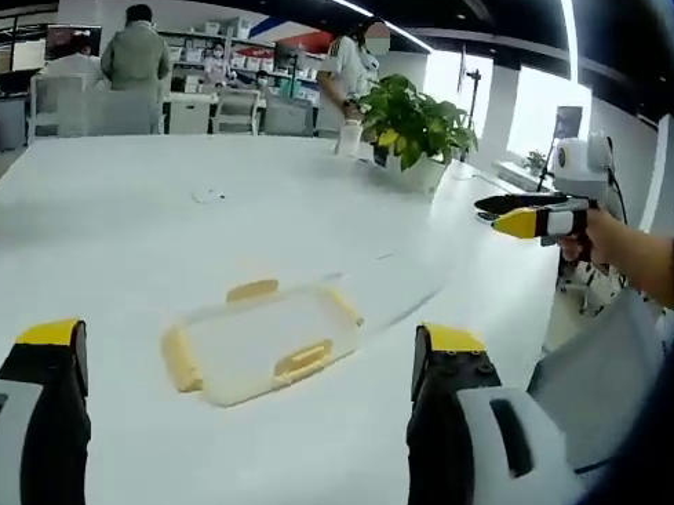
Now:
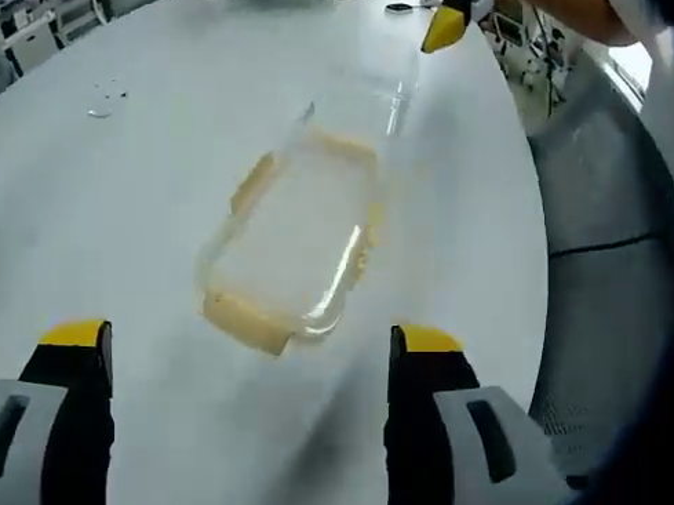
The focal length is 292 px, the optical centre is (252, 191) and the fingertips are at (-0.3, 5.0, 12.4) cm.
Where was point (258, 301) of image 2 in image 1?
[196, 358]
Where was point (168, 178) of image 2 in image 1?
[207, 263]
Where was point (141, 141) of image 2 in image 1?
[210, 232]
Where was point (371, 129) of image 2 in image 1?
[375, 309]
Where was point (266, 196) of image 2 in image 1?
[259, 308]
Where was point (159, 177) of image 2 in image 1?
[202, 258]
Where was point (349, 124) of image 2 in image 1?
[361, 298]
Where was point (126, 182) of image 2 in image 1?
[180, 248]
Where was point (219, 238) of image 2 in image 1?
[207, 312]
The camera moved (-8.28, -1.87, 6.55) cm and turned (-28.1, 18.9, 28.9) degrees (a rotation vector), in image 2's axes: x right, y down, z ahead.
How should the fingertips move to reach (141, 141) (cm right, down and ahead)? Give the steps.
Same point in image 1: (210, 232)
Lens distortion: too large to triangulate
Depth by eye ~ 32.5 cm
Right of the camera ~ -13.1 cm
Down from the camera ~ -5.9 cm
Offset = (right, down, depth) - fingertips = (-13.1, -5.9, 32.5) - (-0.3, 5.0, 12.4) = (-12.8, -10.9, 20.1) cm
Would closing now pinch that exact spot? no
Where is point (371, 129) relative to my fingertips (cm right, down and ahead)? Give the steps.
Same point in image 1: (375, 309)
Lens distortion: too large to triangulate
Depth by eye ~ 30.0 cm
Right of the camera ~ 13.2 cm
Down from the camera ~ -6.9 cm
Offset = (right, down, depth) - fingertips = (13.2, -6.9, 30.0) - (-0.3, 5.0, 12.4) = (13.5, -11.9, 17.6) cm
Would closing now pinch that exact spot? no
